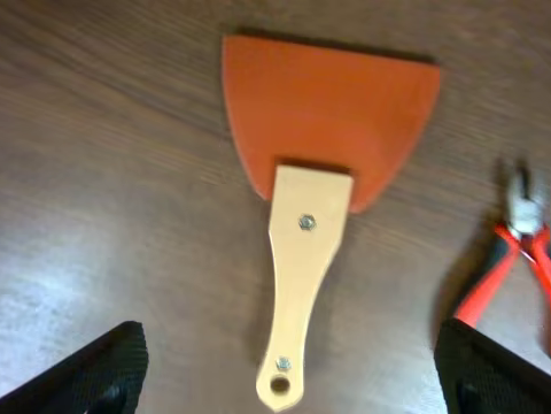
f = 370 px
how far sideways is the red-handled pliers from the tool tip
I need it in m. No need to be exact. Tell me briefly. Looks like 0.11 m to the right.
What planar nudge makes the fingers point straight at the orange scraper (m)? No need to be exact. Tell me briefly. Approximately 0.02 m to the right and 0.04 m up.
Starting from the current fingertip position, how should the arm move in the gripper frame to reach the wooden handle (m)? No need to be exact. Tell me briefly. 0.01 m to the right, 0.00 m up and 0.08 m forward, relative to the hand.
